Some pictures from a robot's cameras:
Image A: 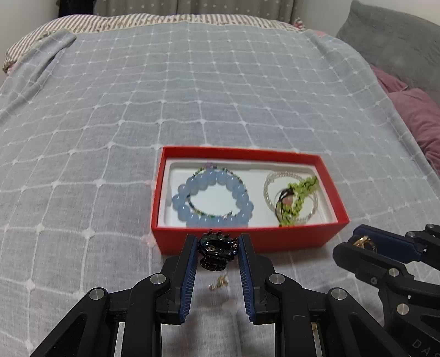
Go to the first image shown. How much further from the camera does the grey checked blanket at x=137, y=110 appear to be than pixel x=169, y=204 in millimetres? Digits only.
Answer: 165
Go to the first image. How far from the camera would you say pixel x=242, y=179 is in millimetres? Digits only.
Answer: 207
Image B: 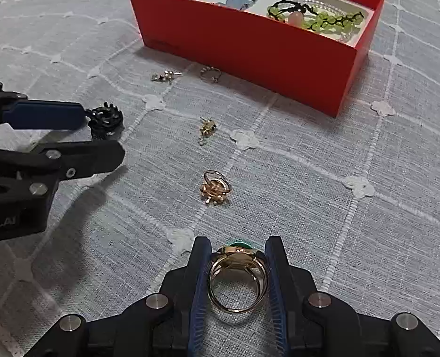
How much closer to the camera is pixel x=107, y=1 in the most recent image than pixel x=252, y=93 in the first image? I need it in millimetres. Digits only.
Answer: 159
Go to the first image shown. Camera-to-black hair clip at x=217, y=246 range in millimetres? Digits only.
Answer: 119
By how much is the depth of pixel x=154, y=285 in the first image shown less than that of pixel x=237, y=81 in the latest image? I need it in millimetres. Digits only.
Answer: 126
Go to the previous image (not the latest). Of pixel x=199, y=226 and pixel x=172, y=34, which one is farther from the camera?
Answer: pixel x=172, y=34
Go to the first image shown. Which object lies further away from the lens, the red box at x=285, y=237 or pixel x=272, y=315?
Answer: red box at x=285, y=237
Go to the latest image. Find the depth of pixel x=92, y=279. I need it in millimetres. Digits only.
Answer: 132
